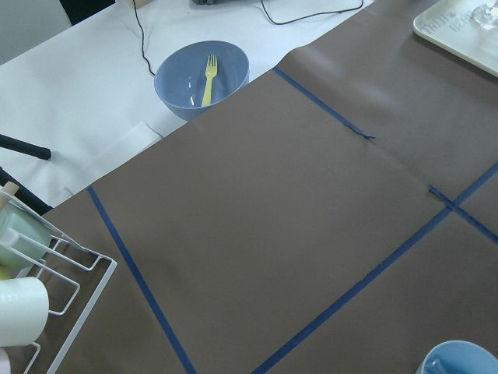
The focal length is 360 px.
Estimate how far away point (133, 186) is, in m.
0.594
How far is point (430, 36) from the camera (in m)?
0.660
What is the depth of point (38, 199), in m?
0.663
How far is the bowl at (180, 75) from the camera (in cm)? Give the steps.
Actual size ≈ 19.5 cm
Edge pixels: (161, 99), (240, 49)
Size in pixels = √((240 − 161)² + (99 − 49)²) = 93 px
Depth = focal length × actual size / size in pixels = 360 × 19.5 / 93 = 75.5 cm
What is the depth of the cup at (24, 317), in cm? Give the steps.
Actual size ≈ 7.2 cm
Edge pixels: (24, 277), (24, 344)
Size in pixels = 344 − 277 = 67 px
Depth = focal length × actual size / size in pixels = 360 × 7.2 / 67 = 38.7 cm
